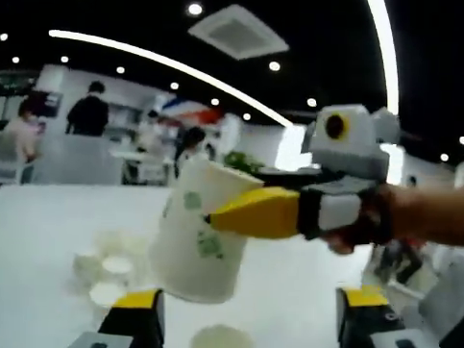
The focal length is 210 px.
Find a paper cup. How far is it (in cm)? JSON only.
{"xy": [195, 260], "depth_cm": 11.3}
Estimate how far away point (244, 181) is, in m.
0.114
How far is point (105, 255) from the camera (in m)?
0.298
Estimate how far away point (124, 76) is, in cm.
353.0
